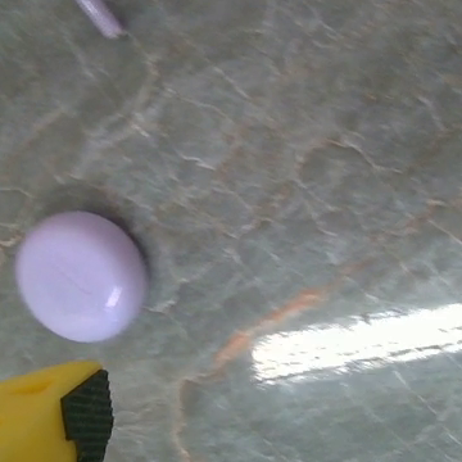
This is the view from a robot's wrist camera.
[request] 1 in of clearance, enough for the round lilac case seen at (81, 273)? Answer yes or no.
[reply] no
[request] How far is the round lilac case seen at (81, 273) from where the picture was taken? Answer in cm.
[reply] roughly 17.4 cm
